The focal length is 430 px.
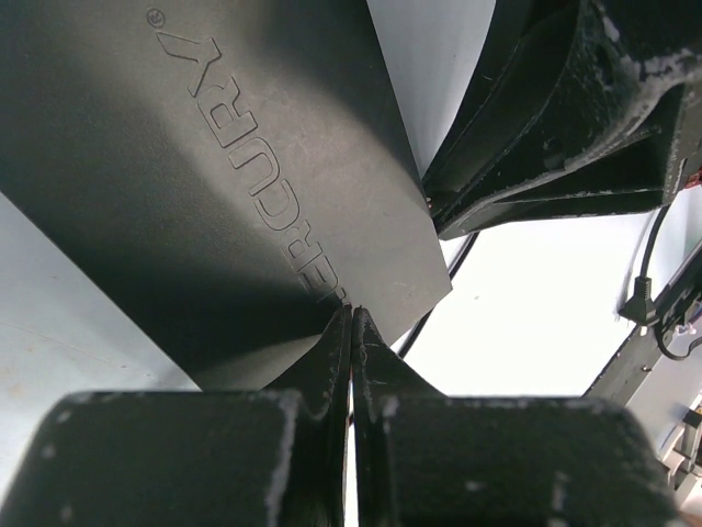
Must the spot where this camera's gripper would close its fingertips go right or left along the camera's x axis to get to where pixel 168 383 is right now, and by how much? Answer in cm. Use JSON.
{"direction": "left", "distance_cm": 6.4}

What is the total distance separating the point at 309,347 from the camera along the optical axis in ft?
0.49

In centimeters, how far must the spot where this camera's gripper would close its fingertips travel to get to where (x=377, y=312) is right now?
1.9

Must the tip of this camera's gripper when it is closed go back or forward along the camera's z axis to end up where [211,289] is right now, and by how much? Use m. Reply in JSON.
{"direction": "back", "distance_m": 0.029}

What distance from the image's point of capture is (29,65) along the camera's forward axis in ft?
0.28

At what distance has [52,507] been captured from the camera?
0.03 meters

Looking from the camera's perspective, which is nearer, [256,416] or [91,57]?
[256,416]

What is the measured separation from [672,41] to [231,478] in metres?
0.08

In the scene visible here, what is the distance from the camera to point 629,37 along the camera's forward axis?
7.0 cm

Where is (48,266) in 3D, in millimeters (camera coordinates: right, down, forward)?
(-83, 0, 116)

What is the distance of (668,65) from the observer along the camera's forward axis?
67mm

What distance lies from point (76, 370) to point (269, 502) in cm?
12.7

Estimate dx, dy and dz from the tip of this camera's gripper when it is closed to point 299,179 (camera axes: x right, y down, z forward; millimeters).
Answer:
(-14, -43, -24)

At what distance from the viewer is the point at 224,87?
104 millimetres

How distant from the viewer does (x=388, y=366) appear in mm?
93

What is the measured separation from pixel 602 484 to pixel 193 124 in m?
0.10

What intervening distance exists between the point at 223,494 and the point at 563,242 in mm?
293

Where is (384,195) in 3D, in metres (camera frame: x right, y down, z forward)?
(0.010, -0.024, 0.147)

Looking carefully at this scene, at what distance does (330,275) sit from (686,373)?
759mm

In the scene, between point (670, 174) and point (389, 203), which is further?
point (389, 203)

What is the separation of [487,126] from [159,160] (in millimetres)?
94

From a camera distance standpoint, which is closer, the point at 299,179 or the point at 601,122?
the point at 601,122

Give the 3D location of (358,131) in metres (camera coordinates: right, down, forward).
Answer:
(0.001, -0.042, 0.132)

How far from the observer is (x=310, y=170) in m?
0.13

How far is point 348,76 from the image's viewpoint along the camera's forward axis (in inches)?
4.86

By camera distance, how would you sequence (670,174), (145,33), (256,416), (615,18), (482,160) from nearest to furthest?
(256,416)
(615,18)
(145,33)
(670,174)
(482,160)

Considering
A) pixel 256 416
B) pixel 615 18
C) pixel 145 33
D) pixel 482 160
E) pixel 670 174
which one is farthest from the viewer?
pixel 482 160
